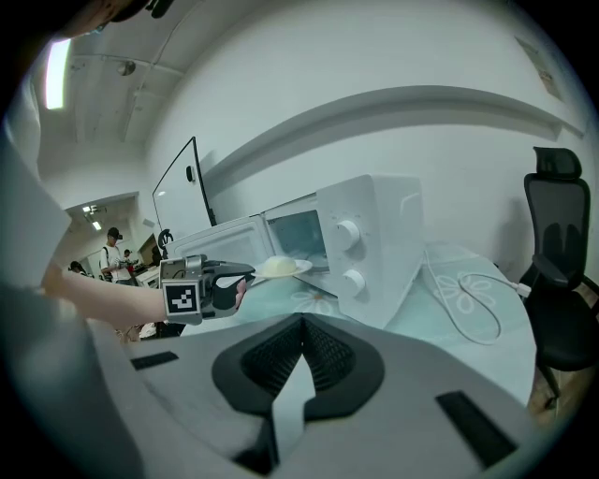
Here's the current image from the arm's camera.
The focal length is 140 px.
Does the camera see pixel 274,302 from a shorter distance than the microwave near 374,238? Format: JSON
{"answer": false}

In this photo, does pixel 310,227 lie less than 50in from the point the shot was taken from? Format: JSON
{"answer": true}

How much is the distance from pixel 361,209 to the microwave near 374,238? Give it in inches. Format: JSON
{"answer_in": 1.5}

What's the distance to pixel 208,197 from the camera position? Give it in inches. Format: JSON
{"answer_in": 49.5}

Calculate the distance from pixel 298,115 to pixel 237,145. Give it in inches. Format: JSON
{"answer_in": 18.0}

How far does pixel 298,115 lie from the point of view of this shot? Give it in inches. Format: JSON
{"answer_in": 24.1}

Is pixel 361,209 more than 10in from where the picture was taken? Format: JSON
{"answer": false}

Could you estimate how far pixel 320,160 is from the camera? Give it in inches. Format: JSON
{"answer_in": 30.6}

